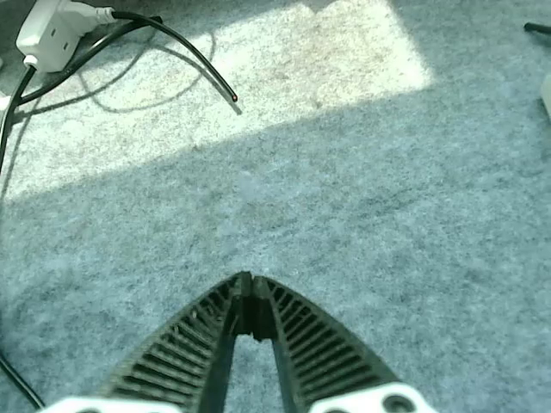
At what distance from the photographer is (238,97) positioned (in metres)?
0.240

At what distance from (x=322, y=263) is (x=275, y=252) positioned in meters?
0.023

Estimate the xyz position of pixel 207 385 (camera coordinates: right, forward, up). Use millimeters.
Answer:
(-17, 84, -38)

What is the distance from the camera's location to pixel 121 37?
11.22 inches

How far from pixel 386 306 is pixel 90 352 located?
13.6 cm

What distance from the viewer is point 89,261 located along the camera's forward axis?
0.202 meters

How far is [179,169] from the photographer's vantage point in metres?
0.221

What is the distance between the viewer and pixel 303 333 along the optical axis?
0.322 ft

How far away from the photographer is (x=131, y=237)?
0.205 metres

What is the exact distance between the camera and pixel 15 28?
1.019 ft

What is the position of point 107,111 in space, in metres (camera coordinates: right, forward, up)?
(-0.116, 0.251, 0.062)

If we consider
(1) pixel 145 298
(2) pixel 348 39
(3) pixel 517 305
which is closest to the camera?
(3) pixel 517 305

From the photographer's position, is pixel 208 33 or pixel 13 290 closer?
pixel 13 290

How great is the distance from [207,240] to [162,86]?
11.9 centimetres

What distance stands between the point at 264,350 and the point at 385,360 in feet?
0.166

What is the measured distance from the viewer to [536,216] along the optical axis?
177 millimetres

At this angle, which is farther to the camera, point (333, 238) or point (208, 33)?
point (208, 33)

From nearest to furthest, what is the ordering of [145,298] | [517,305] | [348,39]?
[517,305], [145,298], [348,39]

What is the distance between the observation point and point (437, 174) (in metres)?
0.194

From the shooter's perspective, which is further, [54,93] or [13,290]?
[54,93]

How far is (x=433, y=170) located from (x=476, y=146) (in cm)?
2.6

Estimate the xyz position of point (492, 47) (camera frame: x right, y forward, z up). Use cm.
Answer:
(12.0, 22.7, 9.3)

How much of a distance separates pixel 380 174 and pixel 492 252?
2.47 inches
